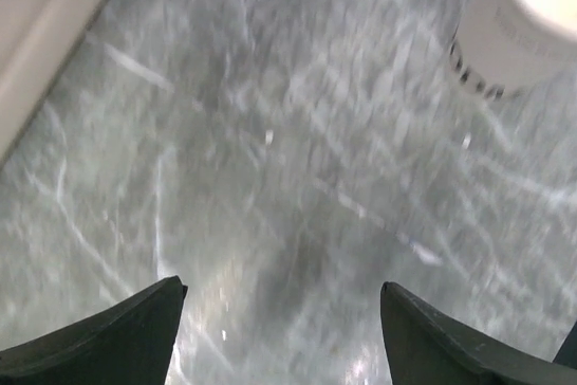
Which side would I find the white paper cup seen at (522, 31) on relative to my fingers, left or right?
Right, no doubt.
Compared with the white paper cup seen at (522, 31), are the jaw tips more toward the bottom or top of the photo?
The jaw tips are nearer the bottom of the photo than the white paper cup seen at (522, 31).
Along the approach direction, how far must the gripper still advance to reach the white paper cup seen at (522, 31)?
About 13.1 cm, forward only.
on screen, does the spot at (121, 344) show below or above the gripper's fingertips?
The spot at (121, 344) appears below the gripper's fingertips in the image.
